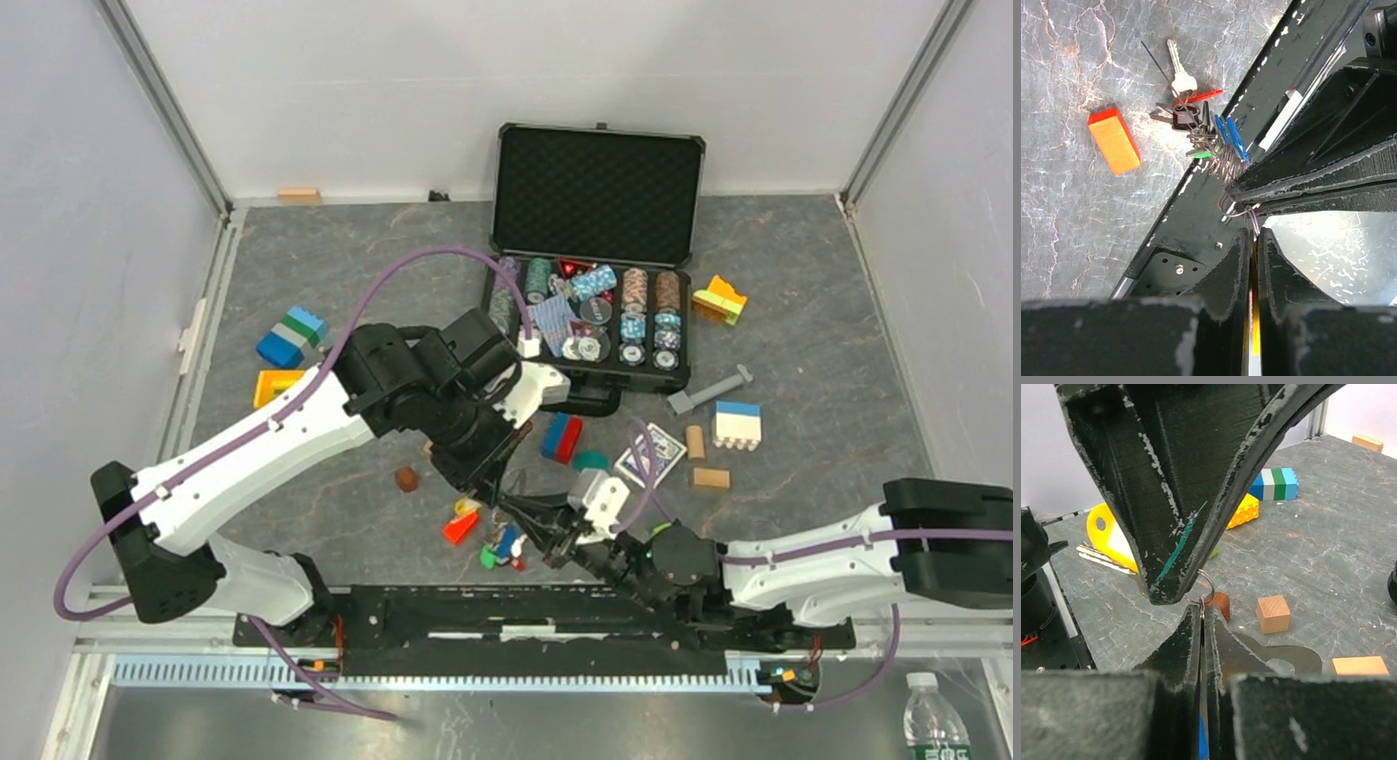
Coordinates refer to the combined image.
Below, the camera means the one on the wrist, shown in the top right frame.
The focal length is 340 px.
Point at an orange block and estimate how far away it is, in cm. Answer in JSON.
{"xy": [1113, 141], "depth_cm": 28.5}
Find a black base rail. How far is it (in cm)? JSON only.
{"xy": [1180, 235], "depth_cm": 38.4}
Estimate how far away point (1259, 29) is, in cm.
30.7
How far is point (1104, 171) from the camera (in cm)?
31.9
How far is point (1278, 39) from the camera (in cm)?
31.8
